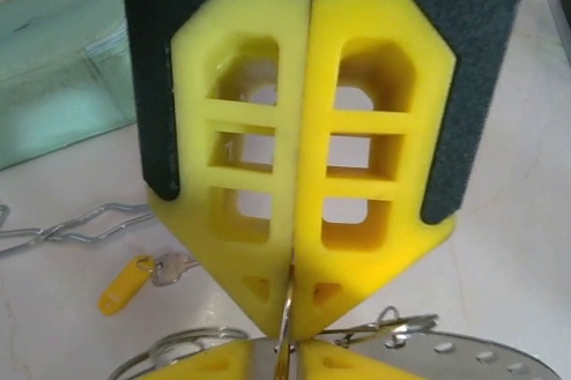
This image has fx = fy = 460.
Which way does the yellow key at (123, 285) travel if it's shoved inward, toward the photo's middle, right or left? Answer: right
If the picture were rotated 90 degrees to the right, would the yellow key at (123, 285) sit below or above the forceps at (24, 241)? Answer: below
